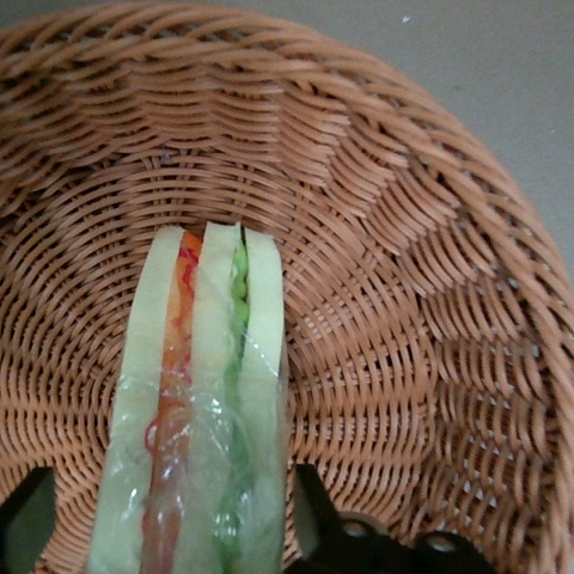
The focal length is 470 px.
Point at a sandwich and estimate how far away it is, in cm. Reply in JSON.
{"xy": [201, 408], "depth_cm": 14.7}
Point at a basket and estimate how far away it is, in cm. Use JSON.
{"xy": [427, 300], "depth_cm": 18.6}
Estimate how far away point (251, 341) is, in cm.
15.8
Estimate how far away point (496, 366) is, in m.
0.17
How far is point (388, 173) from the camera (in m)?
0.16
